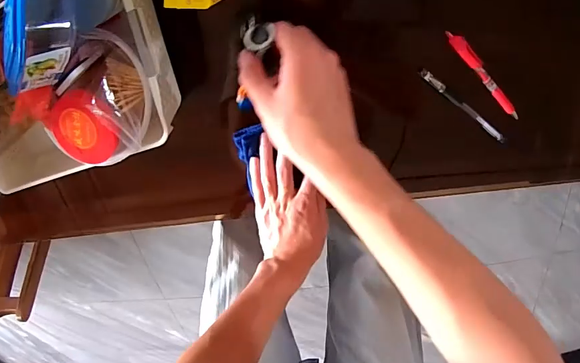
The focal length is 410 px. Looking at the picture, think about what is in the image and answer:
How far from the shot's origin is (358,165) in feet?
0.990

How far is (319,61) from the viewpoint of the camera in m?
0.324

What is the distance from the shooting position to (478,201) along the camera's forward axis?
1205 millimetres

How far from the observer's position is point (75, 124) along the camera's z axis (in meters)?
0.379

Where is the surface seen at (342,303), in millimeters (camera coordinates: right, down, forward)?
(81, 194, 637)

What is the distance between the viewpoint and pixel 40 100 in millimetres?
360

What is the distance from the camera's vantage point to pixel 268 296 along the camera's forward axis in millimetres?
459

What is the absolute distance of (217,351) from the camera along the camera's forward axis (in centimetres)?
36.0

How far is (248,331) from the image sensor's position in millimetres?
407

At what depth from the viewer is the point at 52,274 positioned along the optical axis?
159.5cm

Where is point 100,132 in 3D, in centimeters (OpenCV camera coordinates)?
(-19.2, -5.0, 38.3)
